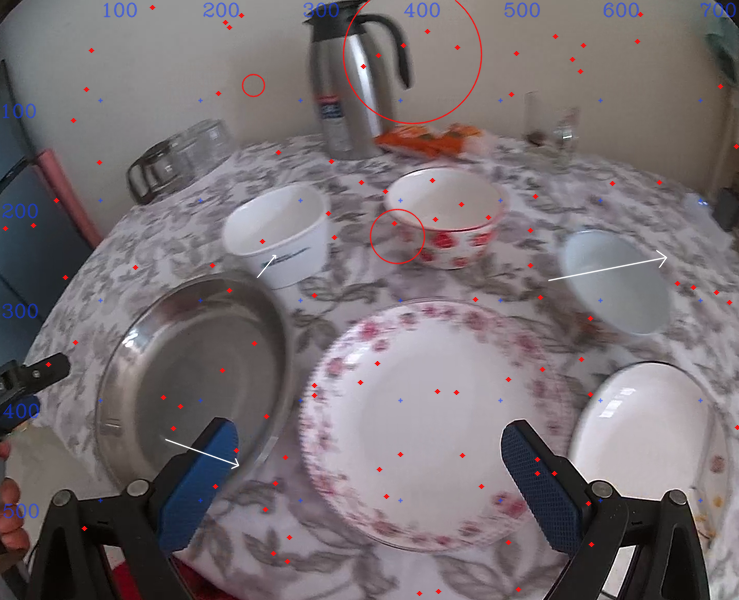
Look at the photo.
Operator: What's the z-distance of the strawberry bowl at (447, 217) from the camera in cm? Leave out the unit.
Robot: 33.4
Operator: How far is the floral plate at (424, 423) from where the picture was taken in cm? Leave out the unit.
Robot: 20.7
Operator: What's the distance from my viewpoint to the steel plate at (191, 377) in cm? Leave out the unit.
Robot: 26.6
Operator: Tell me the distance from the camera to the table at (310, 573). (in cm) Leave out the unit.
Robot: 14.8
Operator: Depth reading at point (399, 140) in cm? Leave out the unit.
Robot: 44.0
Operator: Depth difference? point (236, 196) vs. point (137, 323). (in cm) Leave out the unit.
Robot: 19.6
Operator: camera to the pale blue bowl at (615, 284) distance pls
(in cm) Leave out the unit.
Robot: 22.8
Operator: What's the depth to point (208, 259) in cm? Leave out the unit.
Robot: 37.8
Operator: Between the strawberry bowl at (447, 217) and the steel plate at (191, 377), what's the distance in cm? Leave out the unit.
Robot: 31.2
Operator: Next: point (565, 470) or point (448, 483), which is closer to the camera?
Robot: point (565, 470)
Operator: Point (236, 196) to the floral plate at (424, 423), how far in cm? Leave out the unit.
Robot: 45.6
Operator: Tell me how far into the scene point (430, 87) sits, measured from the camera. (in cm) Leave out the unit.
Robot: 48.9
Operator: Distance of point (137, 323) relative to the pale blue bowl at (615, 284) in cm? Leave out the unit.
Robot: 48.5
